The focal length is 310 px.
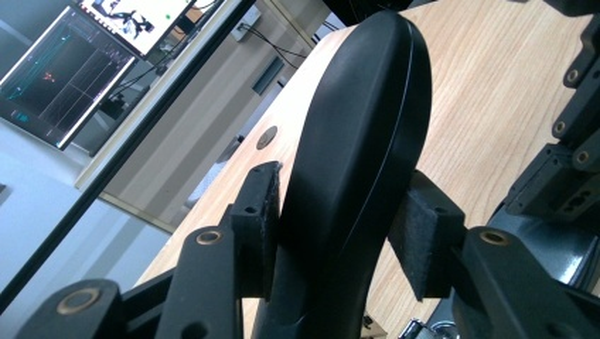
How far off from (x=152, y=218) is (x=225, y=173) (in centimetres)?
107.6

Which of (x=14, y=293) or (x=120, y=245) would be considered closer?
(x=14, y=293)

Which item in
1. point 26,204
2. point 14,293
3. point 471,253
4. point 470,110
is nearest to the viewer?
point 471,253

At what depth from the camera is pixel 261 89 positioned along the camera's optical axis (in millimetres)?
1578

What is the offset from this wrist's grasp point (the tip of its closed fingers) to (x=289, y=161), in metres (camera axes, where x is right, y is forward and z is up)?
(-0.025, 0.298, 0.017)

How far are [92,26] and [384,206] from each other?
190.3 cm

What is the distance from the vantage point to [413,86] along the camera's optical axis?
0.07 metres

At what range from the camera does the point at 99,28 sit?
59.61 inches

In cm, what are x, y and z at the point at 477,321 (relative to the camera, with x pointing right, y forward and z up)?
(3.6, 6.2, -3.1)

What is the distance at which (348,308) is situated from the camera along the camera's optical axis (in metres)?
0.08

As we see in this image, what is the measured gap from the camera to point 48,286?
49.30 inches

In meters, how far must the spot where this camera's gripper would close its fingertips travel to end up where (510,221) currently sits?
0.12

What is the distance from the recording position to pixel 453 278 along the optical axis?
0.07 m

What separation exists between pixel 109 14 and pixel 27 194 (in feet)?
3.06

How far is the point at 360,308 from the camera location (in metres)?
0.09

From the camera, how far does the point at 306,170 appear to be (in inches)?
3.46

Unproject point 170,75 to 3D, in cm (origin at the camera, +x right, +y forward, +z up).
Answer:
(-57.1, 134.2, 41.1)

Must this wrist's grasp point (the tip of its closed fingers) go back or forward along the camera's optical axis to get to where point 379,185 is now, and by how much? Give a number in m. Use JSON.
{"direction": "back", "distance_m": 0.036}

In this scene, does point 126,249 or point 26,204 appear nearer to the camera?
point 26,204

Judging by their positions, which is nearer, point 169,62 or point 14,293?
point 14,293

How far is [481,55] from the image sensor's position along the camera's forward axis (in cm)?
27.7

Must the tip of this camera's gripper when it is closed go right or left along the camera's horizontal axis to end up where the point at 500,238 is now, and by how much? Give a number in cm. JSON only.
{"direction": "right", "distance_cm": 3.5}

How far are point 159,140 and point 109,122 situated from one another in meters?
0.70

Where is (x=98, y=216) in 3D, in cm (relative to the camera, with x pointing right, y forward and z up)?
(-85.3, 128.6, -20.2)

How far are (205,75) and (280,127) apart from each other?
1.09 meters

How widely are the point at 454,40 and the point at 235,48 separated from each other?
1321mm

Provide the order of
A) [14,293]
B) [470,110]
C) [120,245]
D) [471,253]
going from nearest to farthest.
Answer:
1. [471,253]
2. [470,110]
3. [14,293]
4. [120,245]
